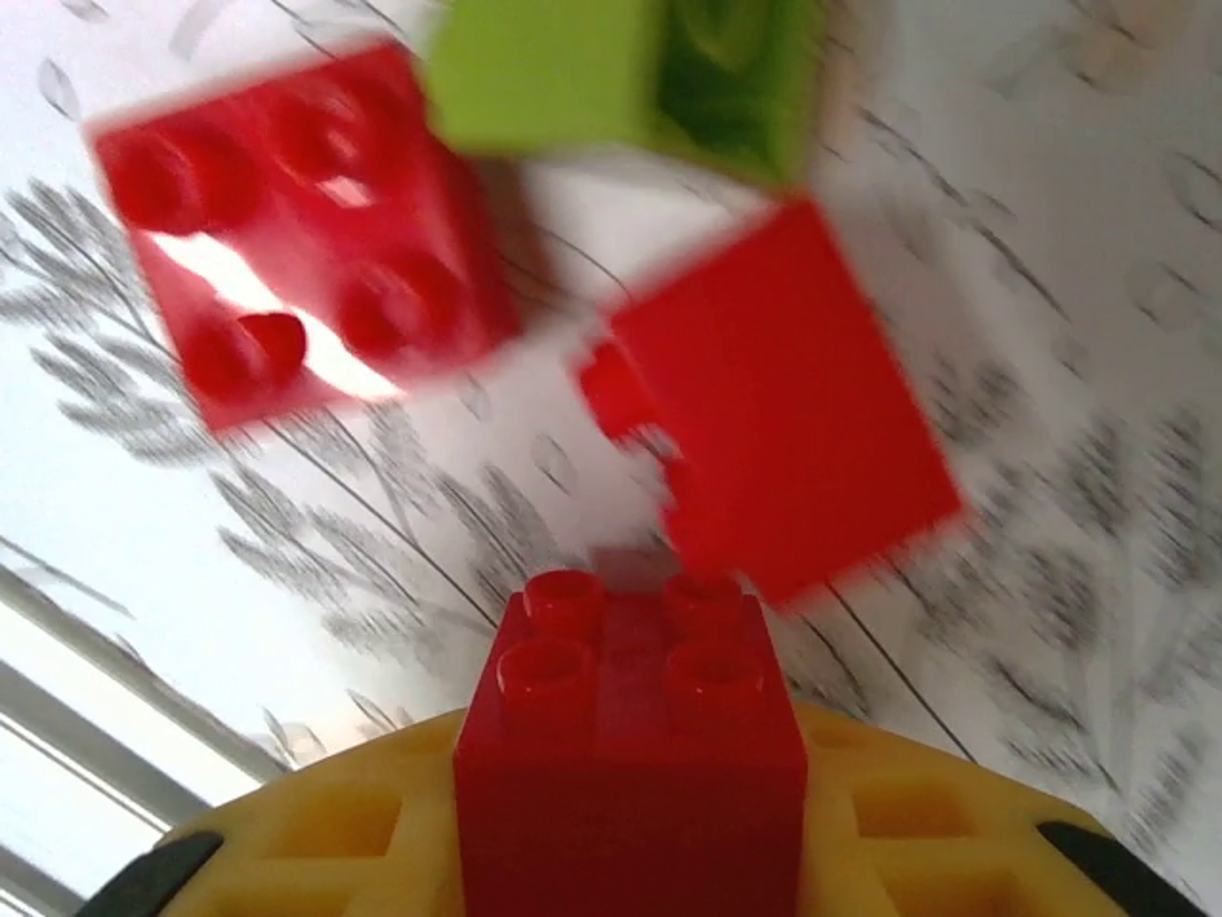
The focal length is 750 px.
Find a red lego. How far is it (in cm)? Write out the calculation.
Location: (312, 234)
Edge pixels: (262, 81), (353, 397)
Apparent size = √((353 − 262)² + (397 − 81)²) = 329 px
True size ≈ 3.0 cm
Depth = focal length × true size ÷ apparent size = 750 × 3.0 ÷ 329 = 6.8 cm
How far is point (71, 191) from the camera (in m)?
0.089
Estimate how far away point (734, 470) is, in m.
0.072
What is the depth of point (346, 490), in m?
0.098
